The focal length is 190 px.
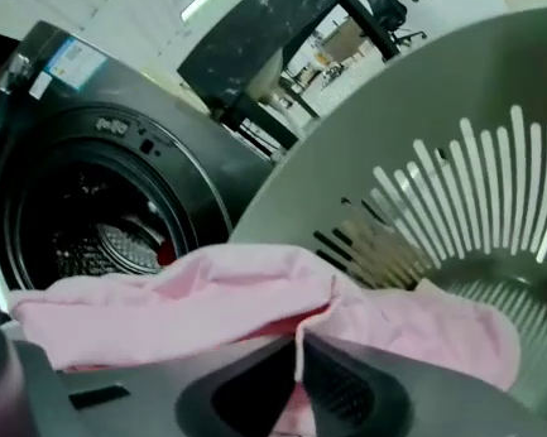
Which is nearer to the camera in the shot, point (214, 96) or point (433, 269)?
point (433, 269)

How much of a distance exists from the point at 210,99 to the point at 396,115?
40.9cm

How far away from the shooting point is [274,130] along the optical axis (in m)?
0.461

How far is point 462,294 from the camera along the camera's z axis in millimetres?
195

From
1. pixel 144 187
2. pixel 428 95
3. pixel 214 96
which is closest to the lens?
pixel 428 95

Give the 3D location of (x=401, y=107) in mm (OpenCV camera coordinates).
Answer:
(89, -84, 111)

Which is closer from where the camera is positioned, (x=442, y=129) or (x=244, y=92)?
(x=442, y=129)

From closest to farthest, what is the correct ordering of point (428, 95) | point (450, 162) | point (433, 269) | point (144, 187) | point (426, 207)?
1. point (428, 95)
2. point (450, 162)
3. point (426, 207)
4. point (433, 269)
5. point (144, 187)

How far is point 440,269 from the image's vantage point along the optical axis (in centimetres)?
21.3

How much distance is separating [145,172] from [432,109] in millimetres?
344

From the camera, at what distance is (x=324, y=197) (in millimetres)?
165

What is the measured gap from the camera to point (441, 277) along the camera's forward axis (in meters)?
0.219

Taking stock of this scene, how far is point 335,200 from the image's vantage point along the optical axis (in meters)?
0.167

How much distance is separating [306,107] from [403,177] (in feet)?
4.634

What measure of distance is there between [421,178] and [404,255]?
4.29 inches

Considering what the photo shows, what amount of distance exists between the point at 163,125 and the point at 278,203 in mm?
222

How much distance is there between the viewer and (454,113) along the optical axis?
0.308ft

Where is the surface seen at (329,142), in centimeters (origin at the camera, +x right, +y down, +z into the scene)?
(4.2, -6.1, 14.1)

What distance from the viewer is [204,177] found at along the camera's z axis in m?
0.287

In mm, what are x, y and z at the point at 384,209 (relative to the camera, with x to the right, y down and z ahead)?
(109, -11, 170)

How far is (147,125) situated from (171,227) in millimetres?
158

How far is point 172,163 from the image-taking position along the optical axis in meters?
0.272

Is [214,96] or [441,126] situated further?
[214,96]
